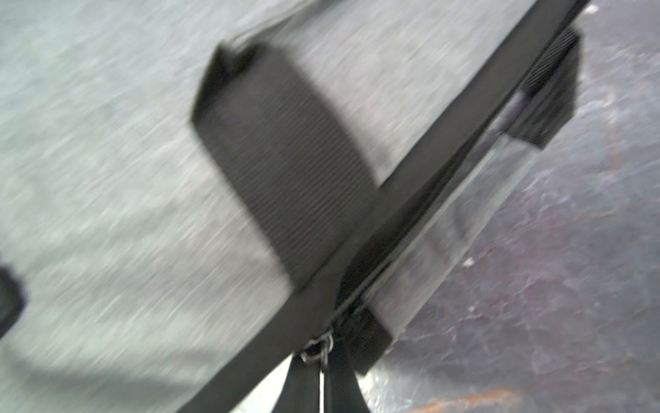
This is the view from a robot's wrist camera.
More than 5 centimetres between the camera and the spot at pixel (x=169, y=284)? yes
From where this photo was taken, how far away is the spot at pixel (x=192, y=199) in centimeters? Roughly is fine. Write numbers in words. eight centimetres
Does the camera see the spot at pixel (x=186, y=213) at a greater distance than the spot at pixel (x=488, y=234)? no
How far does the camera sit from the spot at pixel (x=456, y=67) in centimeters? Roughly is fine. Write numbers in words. nine centimetres
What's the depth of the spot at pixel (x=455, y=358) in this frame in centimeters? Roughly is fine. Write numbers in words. thirteen centimetres
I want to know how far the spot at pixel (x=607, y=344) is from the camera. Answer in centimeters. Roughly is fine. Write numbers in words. eleven centimetres
